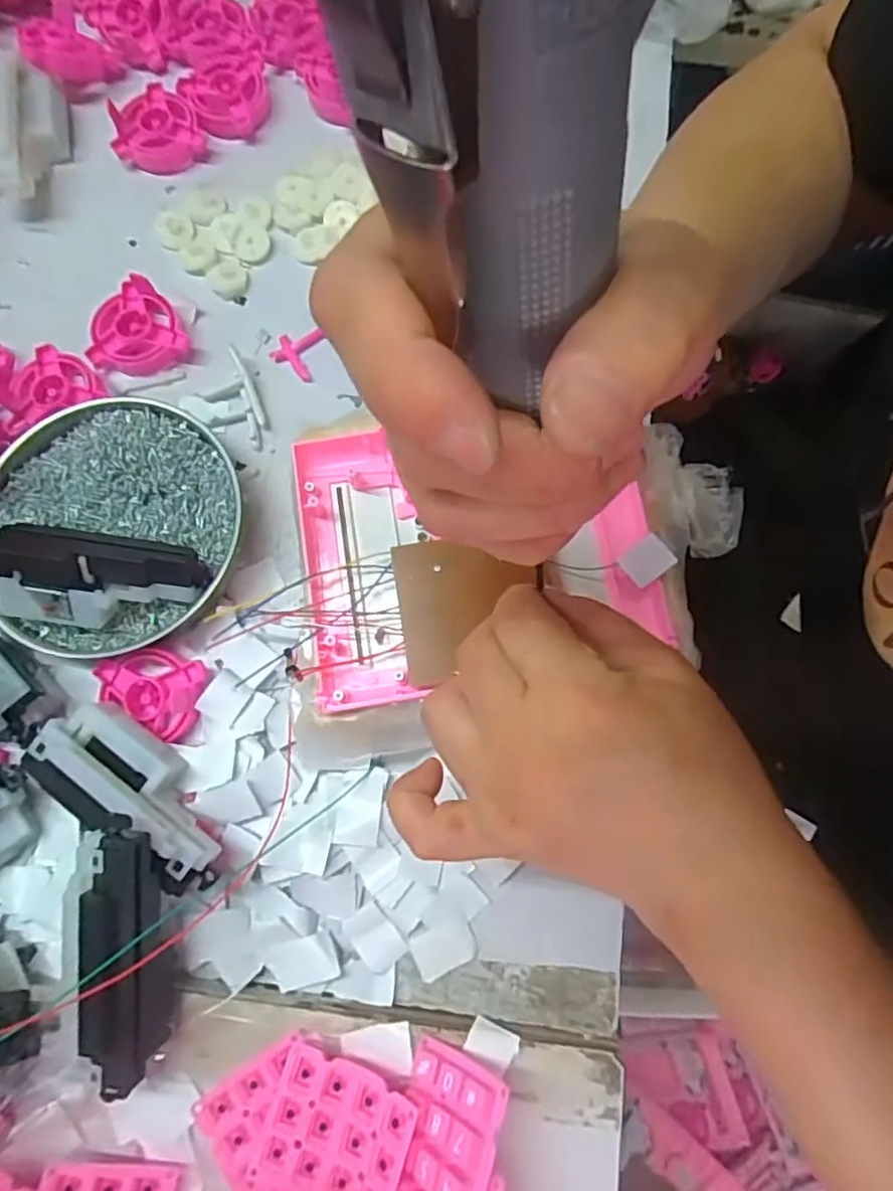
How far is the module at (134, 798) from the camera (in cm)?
28.7
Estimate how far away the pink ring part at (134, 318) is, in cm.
36.6
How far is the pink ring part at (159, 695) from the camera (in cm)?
31.5
